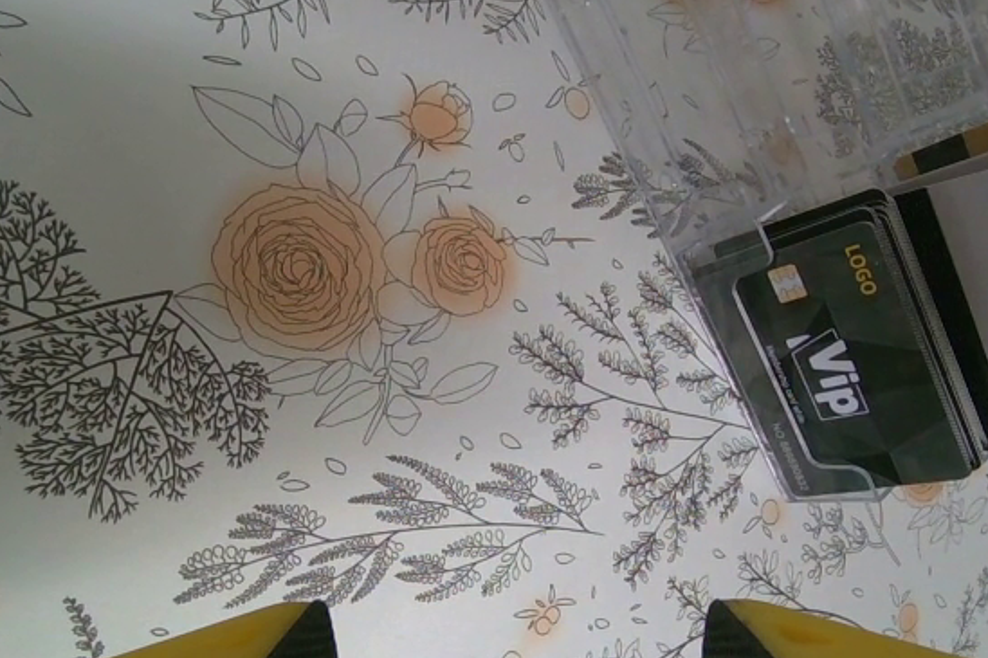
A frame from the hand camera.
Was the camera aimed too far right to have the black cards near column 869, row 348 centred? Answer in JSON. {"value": "no"}
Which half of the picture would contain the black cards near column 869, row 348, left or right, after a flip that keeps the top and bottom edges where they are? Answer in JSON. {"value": "left"}
